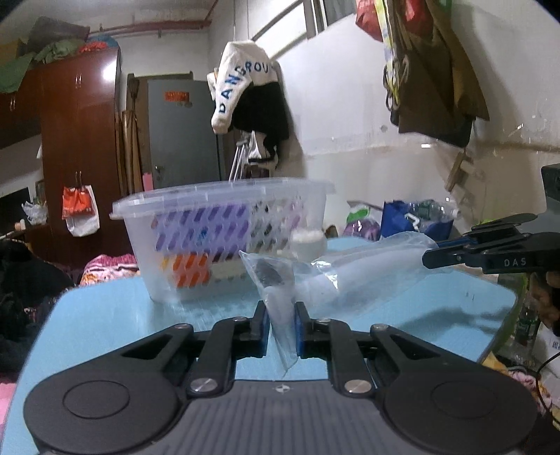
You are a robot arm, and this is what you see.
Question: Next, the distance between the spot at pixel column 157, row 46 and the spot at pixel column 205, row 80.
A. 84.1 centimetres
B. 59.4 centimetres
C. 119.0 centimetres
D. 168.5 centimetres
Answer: A. 84.1 centimetres

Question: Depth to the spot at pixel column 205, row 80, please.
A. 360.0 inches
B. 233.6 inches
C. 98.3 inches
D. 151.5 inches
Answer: C. 98.3 inches

